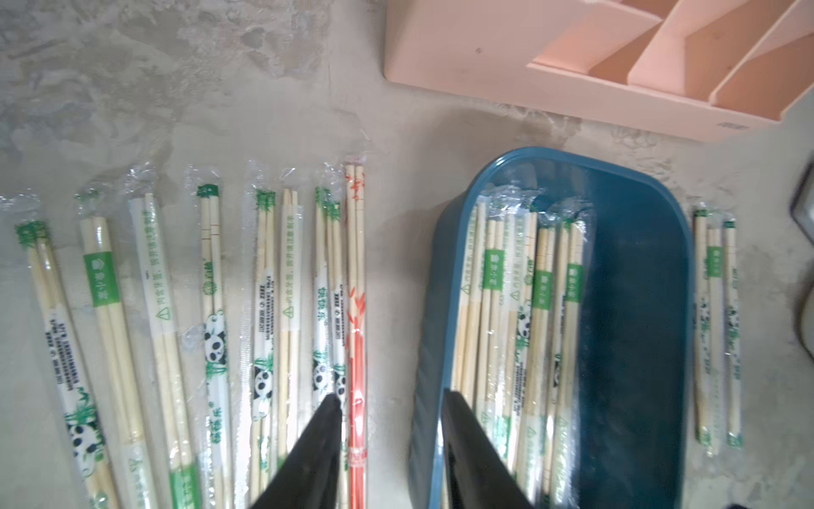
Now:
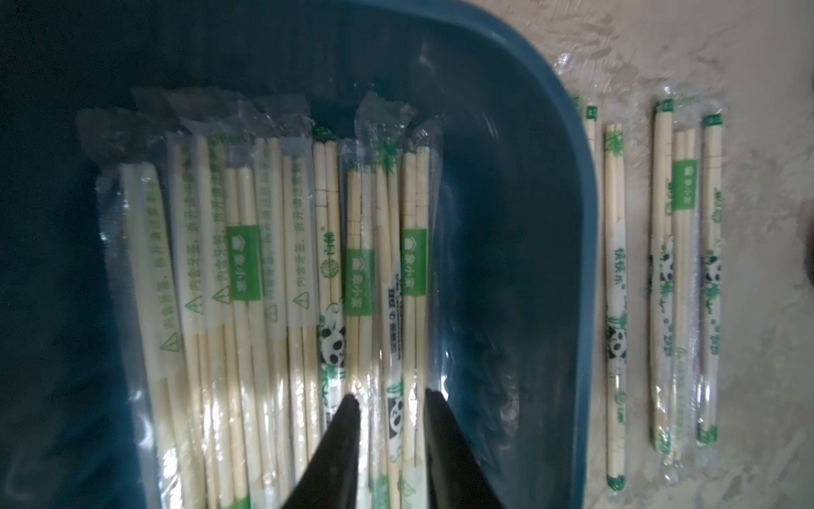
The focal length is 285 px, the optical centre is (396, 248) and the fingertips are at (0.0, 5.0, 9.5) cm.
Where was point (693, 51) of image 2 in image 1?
[716, 183]
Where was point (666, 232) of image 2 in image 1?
[704, 290]
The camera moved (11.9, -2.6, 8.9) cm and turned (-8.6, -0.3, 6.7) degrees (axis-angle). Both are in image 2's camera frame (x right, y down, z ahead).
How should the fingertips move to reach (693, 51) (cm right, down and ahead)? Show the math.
Same point in image 1: (716, 183)
Lens distortion: small, but non-square pixels can throw off triangulation
Estimated depth ~ 14.7 cm
Right of the camera ~ 15.4 cm
Down from the camera ~ -9.5 cm
From the fingertips = (right, down, depth) - fingertips = (15.4, -9.5, 14.7) - (0.0, 5.0, 9.5) = (15.4, -14.5, 5.2) cm
Between the fingers? no
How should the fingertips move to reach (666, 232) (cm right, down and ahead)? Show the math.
Same point in image 1: (704, 290)
Lens distortion: small
With the camera's turn undone = (704, 290) rotated by (8.6, 0.3, -6.7) degrees = (707, 211)
Shift in x = 707 - 666 = 41 px
Pixels from centre = 707 - 396 = 311 px
Depth = (focal length * move right - pixels from centre * move ahead) / shift = (285 * 11.9 - 311 * 8.9) / 41 = (3391.5 - 2767.9) / 41 = 623.6 / 41 = 15.2 cm
Right of the camera = (x - centre x) * depth / focal length = (666 - 396) * 15.2 / 285 = 14.4 cm
Down from the camera = (y - centre y) * depth / focal length = (232 - 248) * 15.2 / 285 = -0.9 cm
From the fingertips = (right, down, depth) - fingertips = (14.4, -0.9, 15.2) - (0.0, 5.0, 9.5) = (14.4, -5.9, 5.7) cm
Between the fingers? no
